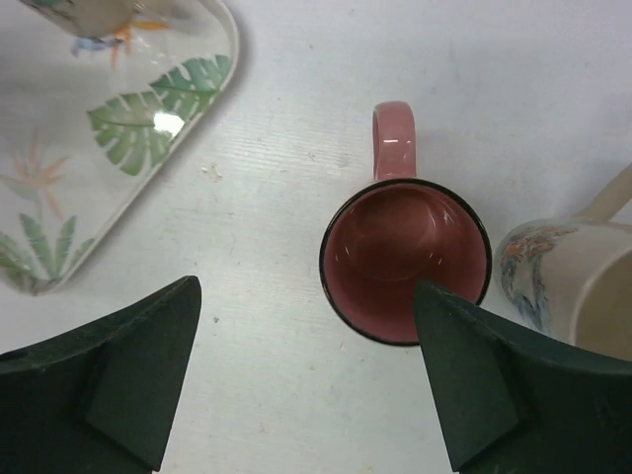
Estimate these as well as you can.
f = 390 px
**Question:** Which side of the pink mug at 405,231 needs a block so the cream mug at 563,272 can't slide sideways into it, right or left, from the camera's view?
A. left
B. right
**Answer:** B

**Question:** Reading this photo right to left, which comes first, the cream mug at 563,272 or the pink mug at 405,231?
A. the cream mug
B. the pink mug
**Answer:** A

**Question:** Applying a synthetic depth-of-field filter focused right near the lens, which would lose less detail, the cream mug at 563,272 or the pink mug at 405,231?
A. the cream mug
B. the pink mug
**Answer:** A

